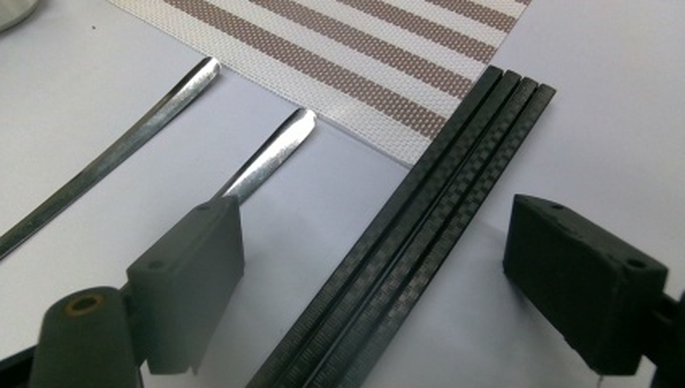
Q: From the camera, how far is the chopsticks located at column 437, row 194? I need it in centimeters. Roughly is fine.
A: 11 centimetres.
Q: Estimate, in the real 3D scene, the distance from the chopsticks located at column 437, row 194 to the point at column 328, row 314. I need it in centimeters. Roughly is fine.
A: 5 centimetres.
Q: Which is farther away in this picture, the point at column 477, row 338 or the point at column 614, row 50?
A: The point at column 614, row 50.
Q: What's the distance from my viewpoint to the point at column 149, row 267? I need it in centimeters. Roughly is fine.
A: 6 centimetres.
